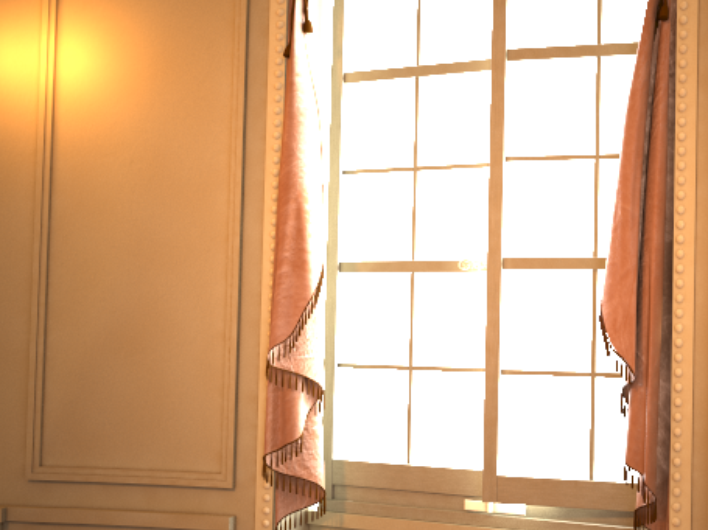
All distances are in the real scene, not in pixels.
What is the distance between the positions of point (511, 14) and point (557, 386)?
3.65 feet

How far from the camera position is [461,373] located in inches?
167

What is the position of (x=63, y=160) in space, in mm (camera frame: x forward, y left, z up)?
(4565, 934, 337)

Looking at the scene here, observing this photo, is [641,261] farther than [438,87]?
No

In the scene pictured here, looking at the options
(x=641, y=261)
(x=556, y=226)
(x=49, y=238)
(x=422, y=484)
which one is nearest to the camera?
(x=641, y=261)

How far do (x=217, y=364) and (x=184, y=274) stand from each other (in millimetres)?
308

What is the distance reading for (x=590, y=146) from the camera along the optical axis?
3.97m

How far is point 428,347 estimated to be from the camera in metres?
4.31

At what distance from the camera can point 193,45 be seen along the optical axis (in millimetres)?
4476

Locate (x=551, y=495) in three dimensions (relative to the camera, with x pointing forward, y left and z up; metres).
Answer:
(3.94, -0.57, -0.66)

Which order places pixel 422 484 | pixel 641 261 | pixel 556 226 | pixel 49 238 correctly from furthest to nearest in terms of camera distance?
pixel 49 238
pixel 422 484
pixel 556 226
pixel 641 261

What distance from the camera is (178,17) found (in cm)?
450

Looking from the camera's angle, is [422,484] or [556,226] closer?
[556,226]

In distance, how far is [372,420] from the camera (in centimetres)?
442

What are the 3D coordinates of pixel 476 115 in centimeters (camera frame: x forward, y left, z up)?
(426, -38, 46)

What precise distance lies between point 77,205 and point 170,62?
55 centimetres

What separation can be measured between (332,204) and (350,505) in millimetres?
976

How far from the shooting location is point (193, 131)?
4.46 meters

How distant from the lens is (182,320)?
4433 mm

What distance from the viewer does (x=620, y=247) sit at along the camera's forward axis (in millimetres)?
3600

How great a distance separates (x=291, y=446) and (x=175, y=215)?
2.78ft

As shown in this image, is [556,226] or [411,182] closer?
[556,226]

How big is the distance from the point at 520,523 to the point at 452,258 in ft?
2.75
